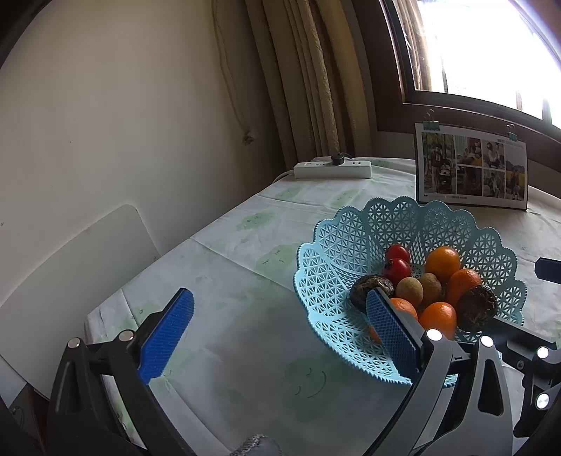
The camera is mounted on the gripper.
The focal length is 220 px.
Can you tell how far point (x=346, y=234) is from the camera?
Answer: approx. 22.6 centimeters
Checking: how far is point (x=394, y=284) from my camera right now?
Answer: approx. 17.3 centimeters
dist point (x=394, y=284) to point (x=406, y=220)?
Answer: approx. 9.2 centimeters
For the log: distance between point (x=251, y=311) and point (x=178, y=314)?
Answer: approx. 12.4 centimeters
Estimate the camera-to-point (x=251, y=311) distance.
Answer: approx. 20.5 centimeters
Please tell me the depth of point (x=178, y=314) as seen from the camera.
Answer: approx. 9.0 centimeters
